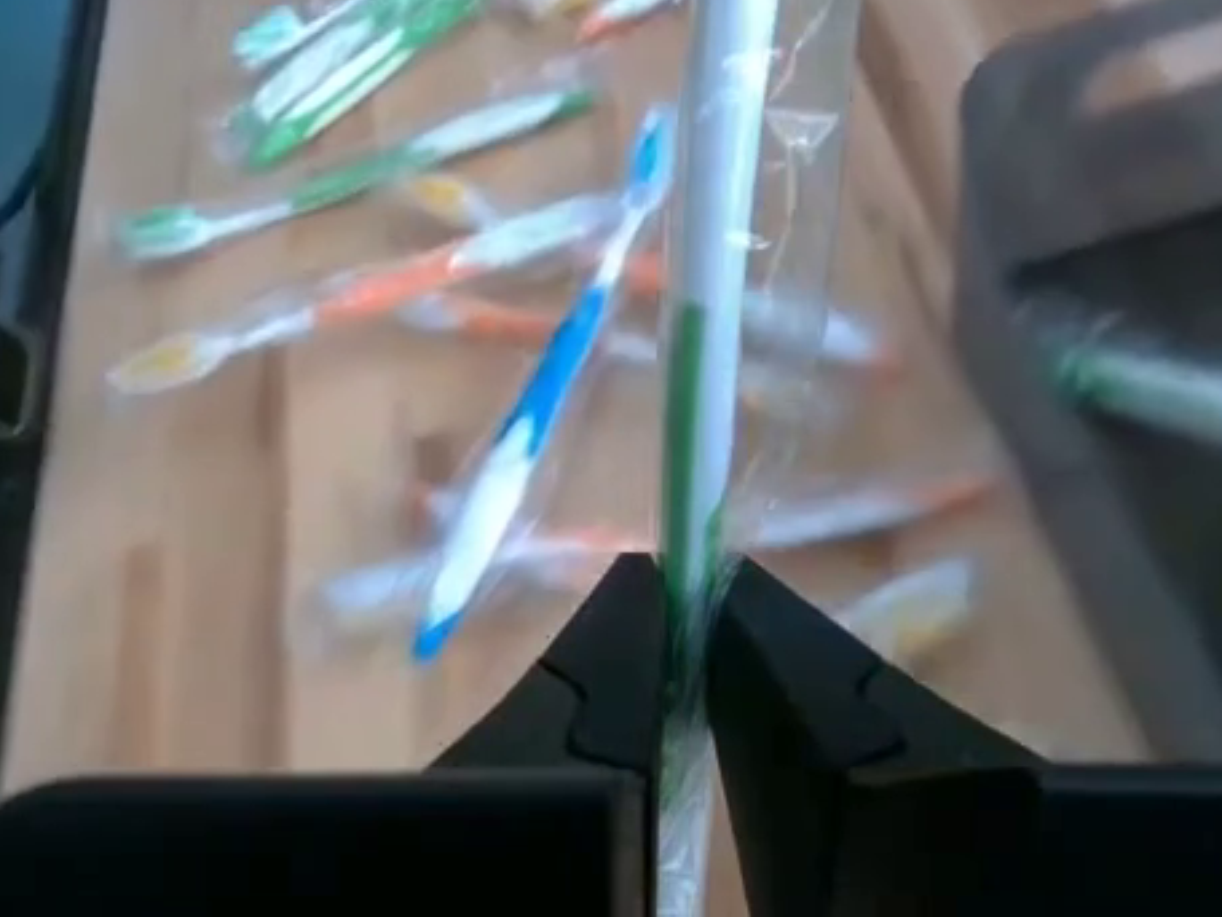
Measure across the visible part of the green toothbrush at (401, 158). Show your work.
Actual span ~ 19.3 cm
Opposite edges: (120, 247), (596, 98)
Apparent span = sqrt((596 - 120)**2 + (247 - 98)**2) = 499 px
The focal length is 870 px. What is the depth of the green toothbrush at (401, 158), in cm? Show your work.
Distance = focal length * actual span / apparent span = 870 * 19.3 / 499 = 33.6 cm
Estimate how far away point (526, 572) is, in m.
0.24
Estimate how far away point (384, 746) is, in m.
0.23
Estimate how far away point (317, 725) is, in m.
0.24
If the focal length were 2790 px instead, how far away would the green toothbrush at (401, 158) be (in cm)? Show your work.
Distance = focal length * actual span / apparent span = 2790 * 19.3 / 499 = 107.9 cm
